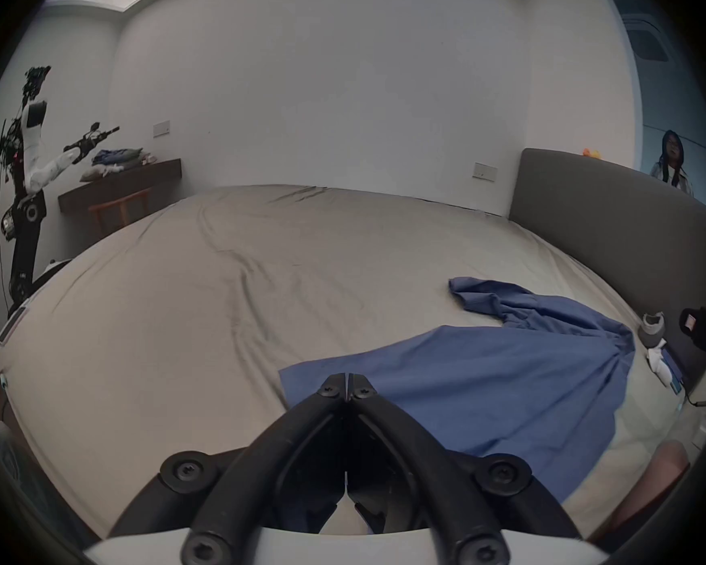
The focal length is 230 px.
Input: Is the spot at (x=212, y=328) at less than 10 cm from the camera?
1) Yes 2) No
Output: 2)
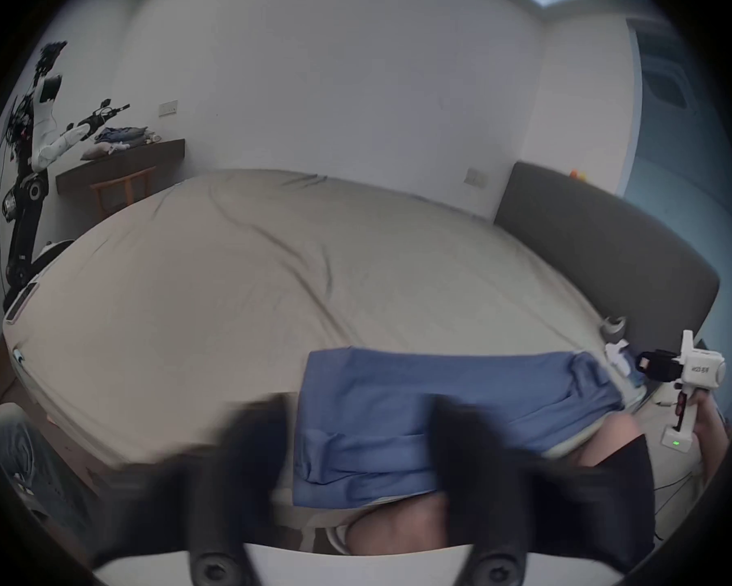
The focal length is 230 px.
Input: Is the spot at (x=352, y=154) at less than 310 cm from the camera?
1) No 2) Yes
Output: 2)
